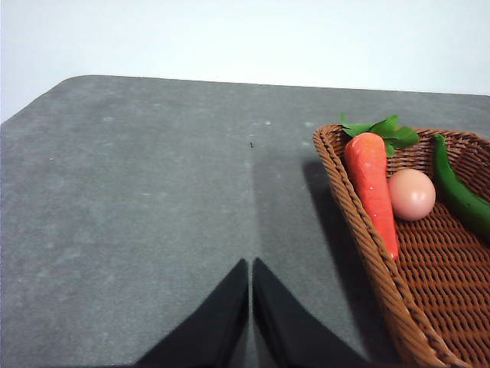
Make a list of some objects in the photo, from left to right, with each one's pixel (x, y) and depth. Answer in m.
- orange carrot: [365, 155]; 0.333 m
- pink egg: [412, 192]; 0.312 m
- brown wicker basket: [434, 300]; 0.255 m
- green cucumber: [473, 211]; 0.318 m

